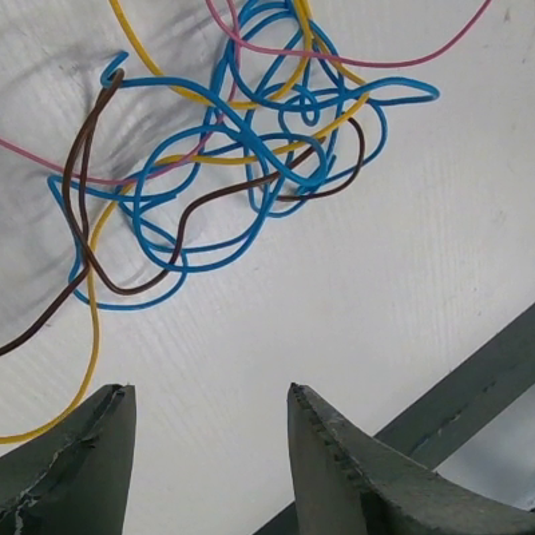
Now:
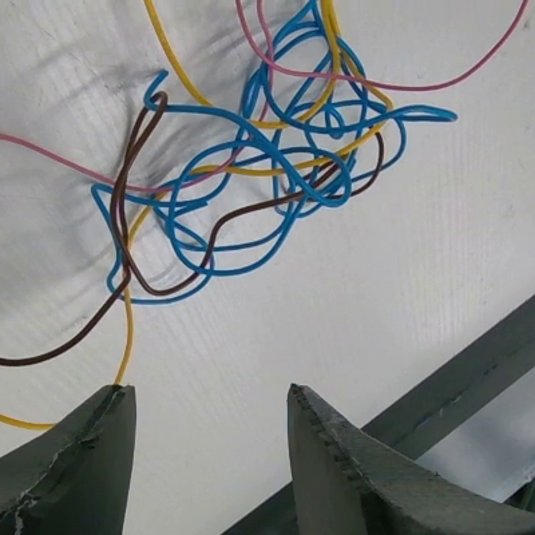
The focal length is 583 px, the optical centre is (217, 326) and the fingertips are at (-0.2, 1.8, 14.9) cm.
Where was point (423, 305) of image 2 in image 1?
[415, 316]
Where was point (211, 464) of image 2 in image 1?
[198, 490]
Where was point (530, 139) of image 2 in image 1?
[516, 140]
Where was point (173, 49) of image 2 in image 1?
[132, 25]
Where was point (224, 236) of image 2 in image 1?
[196, 233]
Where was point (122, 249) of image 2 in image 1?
[83, 245]
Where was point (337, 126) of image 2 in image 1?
[311, 103]
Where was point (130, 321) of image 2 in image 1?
[96, 328]
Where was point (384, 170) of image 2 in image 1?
[366, 165]
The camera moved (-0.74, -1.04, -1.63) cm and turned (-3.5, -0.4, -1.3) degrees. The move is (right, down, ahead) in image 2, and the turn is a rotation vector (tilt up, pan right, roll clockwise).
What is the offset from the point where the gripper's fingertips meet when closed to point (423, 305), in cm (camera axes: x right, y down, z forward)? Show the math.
Same point in image 1: (415, 316)
Lens distortion: small
With the camera's turn undone = (415, 316) rotated by (3.5, 0.4, 1.3) degrees = (421, 285)
Shift in y = 285 - 305 = -20 px
Pixels from centre = 285 - 326 = -41 px
Depth = (focal length * move down - pixels from centre * move ahead) / shift = (583 * (-1.04) - (-41) * (-1.63)) / (-20) = (-606.32 - 66.83) / (-20) = -673.15 / (-20) = 33.7 cm
Right of the camera = (x - centre x) * depth / focal length = (423 - 217) * 33.7 / 583 = 11.9 cm
Down from the camera = (y - centre y) * depth / focal length = (305 - 326) * 33.7 / 583 = -1.2 cm
Offset = (right, down, depth) - fingertips = (11.9, -1.2, 33.7) - (-0.2, 1.8, 14.9) = (12.1, -3.0, 18.8) cm
Would closing now pinch that exact spot? no
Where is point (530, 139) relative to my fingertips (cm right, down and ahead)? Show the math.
Same point in image 1: (516, 140)
Lens distortion: small
With the camera's turn undone = (516, 140) rotated by (3.5, 0.4, 1.3) degrees = (532, 106)
Shift in y = 106 - 139 = -33 px
Pixels from centre = 106 - 326 = -220 px
Depth = (focal length * move down - pixels from centre * move ahead) / shift = (583 * (-1.04) - (-220) * (-1.63)) / (-33) = (-606.32 - 358.6) / (-33) = -964.92 / (-33) = 29.2 cm
Right of the camera ~ 15.9 cm
Down from the camera ~ -9.5 cm
Offset = (right, down, depth) - fingertips = (15.9, -9.5, 29.2) - (-0.2, 1.8, 14.9) = (16.1, -11.3, 14.3) cm
Would closing now pinch that exact spot? no
